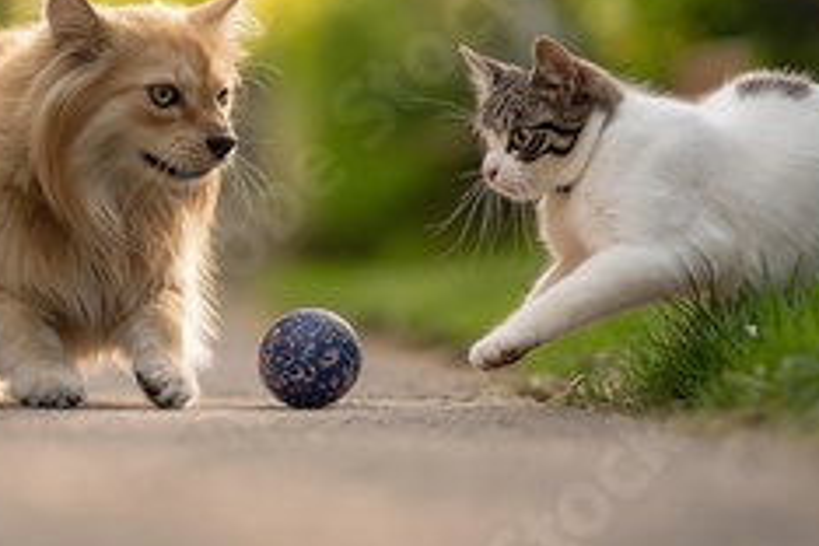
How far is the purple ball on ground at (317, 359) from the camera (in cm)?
418.4
